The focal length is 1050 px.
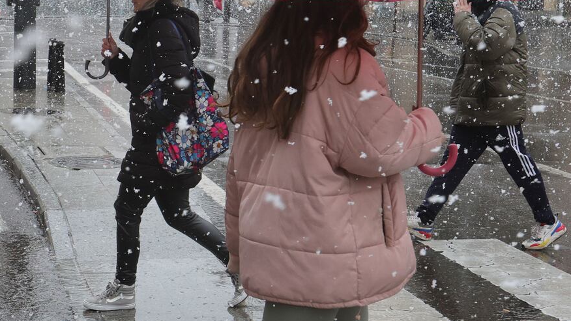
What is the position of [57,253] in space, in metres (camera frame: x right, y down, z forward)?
(-1.39, 0.57, 6.31)

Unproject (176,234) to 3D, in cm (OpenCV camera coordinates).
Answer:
(-73, 50, 698)

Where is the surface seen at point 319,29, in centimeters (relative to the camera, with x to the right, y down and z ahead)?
(10, -38, 303)

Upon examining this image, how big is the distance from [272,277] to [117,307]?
2.43 meters

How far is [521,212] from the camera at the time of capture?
27.0 ft

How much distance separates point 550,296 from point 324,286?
3.29 meters

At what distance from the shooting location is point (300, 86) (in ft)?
9.84

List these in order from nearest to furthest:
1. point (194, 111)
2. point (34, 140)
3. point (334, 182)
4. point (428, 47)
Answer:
point (334, 182) < point (194, 111) < point (34, 140) < point (428, 47)

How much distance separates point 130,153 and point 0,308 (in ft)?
3.63

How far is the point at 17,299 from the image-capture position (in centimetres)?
552

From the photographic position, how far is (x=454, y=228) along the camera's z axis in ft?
24.9

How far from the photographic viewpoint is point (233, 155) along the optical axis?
10.8ft

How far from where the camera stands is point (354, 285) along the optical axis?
308cm

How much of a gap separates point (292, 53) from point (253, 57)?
0.41 feet

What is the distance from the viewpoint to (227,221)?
3387 millimetres

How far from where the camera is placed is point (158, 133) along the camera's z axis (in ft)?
16.0

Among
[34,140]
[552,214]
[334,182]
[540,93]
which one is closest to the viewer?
[334,182]

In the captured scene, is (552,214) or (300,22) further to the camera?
(552,214)

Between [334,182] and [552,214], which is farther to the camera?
[552,214]

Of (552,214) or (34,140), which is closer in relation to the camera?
(552,214)

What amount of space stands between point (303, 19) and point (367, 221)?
2.03ft

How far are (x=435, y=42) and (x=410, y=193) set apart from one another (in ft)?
78.3

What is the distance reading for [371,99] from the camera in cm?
300
